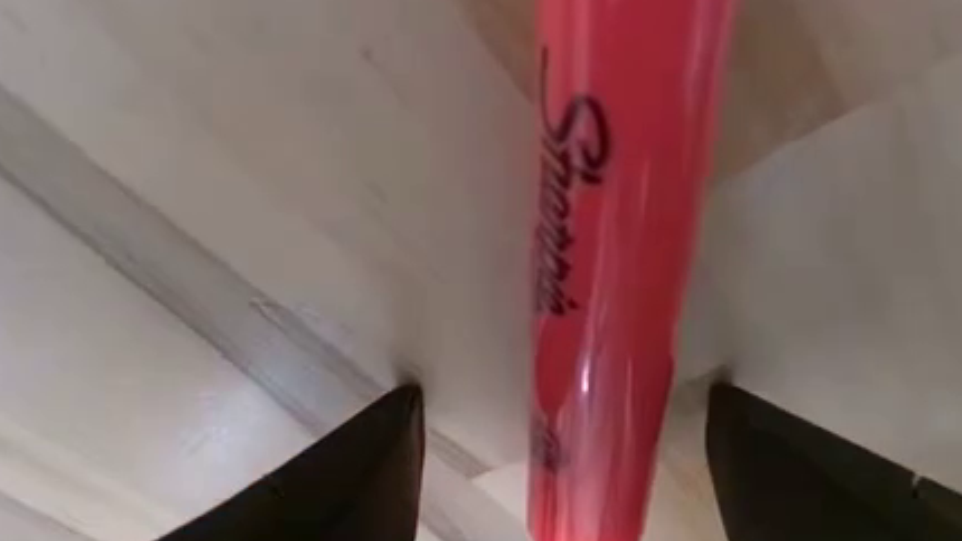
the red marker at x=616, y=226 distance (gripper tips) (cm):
5
